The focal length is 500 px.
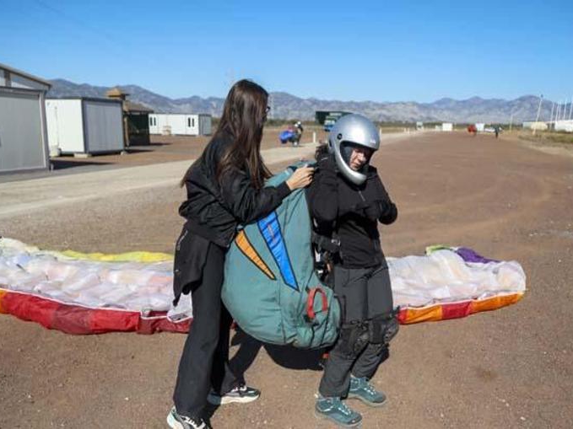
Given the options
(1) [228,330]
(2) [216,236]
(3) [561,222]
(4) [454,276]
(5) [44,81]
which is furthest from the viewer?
(5) [44,81]

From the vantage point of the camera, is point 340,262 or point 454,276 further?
point 454,276

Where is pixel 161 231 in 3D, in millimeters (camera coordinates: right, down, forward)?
(-2109, 285, 8509)

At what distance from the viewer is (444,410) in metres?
3.34

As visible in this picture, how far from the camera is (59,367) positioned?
12.6 ft

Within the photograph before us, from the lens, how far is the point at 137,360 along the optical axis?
13.0 feet

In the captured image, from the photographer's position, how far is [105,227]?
28.4ft

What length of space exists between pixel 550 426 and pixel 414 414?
0.84 metres

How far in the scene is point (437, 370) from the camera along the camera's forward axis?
390 cm

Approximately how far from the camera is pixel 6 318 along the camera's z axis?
4.69 m

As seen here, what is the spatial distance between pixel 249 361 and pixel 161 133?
58.1 meters

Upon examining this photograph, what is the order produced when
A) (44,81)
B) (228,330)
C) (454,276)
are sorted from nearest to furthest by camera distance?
(228,330) < (454,276) < (44,81)

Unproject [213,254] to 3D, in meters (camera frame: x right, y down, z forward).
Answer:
(-0.39, 0.22, 2.72)

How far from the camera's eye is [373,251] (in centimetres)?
309

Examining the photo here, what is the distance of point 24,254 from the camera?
5.92m

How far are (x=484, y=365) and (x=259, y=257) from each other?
2.35 meters

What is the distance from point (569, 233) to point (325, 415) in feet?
24.0

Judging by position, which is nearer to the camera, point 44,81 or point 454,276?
point 454,276

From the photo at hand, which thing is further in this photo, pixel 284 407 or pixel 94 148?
pixel 94 148

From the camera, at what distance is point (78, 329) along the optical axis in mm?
4347

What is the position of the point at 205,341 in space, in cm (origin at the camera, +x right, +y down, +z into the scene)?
(-45, 71, 279)

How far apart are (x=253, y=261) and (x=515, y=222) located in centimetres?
826

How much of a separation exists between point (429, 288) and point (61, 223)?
6.68 m
